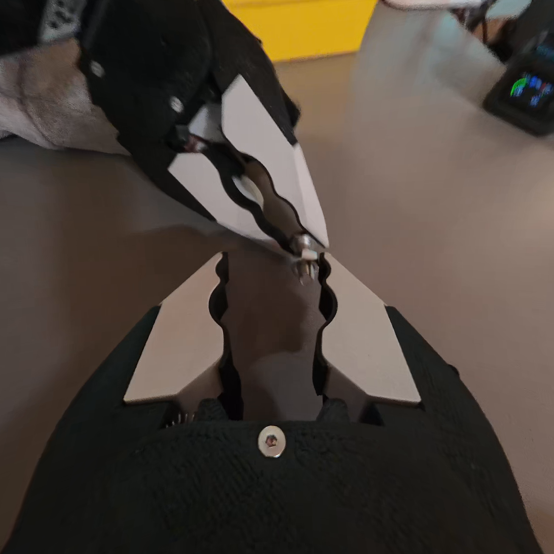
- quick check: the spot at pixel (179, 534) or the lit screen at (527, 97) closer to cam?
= spot at pixel (179, 534)
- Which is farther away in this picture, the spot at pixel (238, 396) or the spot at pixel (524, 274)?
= spot at pixel (524, 274)
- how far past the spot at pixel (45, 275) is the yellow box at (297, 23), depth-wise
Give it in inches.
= 3.5
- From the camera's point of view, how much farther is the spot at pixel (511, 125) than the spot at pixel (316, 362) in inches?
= 7.4
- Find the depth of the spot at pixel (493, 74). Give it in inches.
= 11.9
